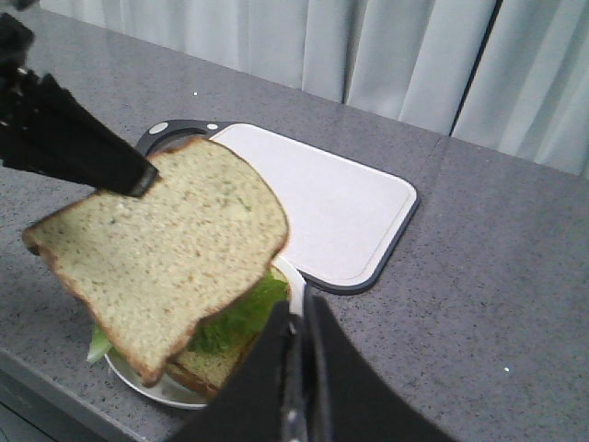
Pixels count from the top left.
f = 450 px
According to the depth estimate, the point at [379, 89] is 79 centimeters from the camera.
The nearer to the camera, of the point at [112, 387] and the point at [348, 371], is the point at [348, 371].
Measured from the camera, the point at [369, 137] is 73 centimeters away.
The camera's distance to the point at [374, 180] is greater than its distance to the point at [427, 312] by 17 centimeters.
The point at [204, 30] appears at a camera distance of 88 centimeters.
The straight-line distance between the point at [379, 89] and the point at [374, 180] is 24 centimeters.
